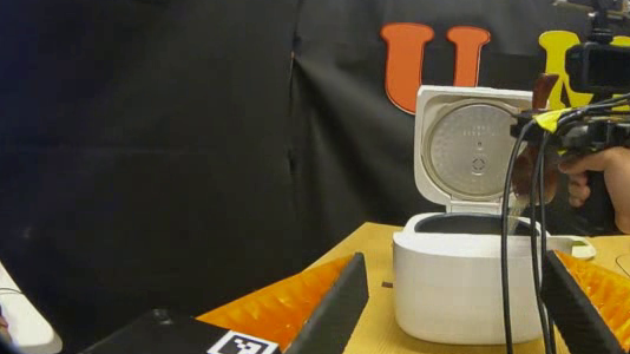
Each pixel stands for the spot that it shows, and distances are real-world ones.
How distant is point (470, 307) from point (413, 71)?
0.784m

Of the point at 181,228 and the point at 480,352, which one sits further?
the point at 181,228

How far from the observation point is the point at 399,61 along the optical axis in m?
0.981

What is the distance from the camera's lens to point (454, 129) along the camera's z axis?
590 millimetres

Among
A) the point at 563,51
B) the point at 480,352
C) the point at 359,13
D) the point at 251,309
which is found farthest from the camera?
the point at 359,13

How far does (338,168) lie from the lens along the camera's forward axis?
110.5 cm

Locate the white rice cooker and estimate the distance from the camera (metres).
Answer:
[454,270], 0.374 metres

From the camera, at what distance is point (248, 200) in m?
1.020

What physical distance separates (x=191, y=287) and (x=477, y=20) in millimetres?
1110

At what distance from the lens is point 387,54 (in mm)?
989

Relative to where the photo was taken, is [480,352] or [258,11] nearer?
[480,352]

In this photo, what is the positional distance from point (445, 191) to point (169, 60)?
64.0 centimetres

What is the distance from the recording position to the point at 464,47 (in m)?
0.909

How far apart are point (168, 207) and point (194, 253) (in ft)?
0.486

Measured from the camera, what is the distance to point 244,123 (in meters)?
0.966

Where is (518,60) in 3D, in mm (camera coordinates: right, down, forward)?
(541, -352, 860)

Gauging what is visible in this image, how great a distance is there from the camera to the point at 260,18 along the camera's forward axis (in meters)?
0.914

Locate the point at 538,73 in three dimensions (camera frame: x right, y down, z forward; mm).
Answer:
(598, -310, 849)
